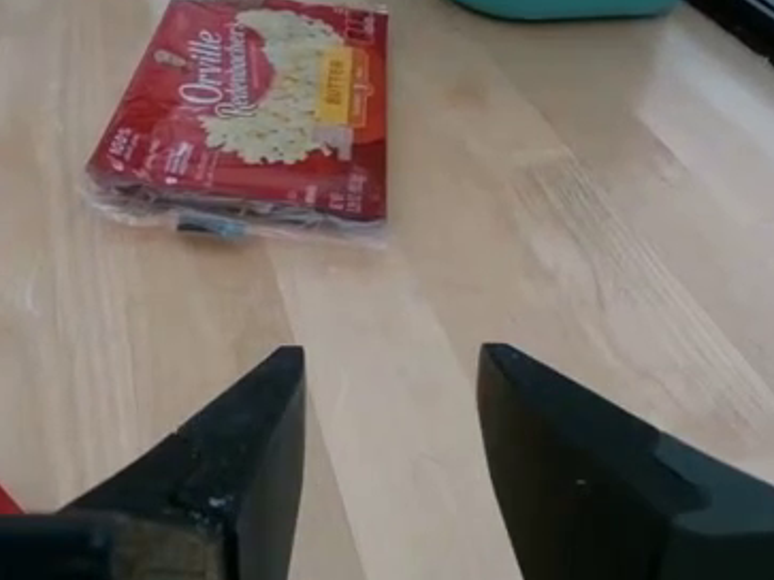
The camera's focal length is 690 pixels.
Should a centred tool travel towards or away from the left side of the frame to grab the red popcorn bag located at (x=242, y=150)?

Towards

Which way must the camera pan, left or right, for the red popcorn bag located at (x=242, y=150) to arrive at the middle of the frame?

Left

